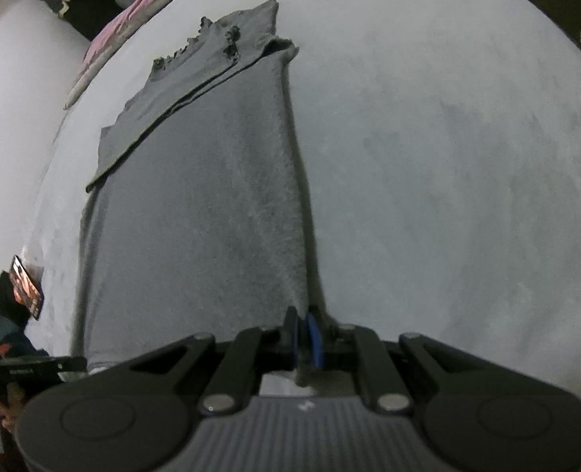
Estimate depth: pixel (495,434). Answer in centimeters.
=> Approximately 3.5 cm.
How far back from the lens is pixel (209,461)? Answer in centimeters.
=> Approximately 3.7 cm.
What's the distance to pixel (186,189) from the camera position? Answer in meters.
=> Approximately 0.252 m.
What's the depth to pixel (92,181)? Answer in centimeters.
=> Approximately 38.3 cm.
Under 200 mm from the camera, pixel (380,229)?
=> Yes.
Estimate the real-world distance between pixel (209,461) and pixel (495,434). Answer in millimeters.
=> Approximately 52 mm.
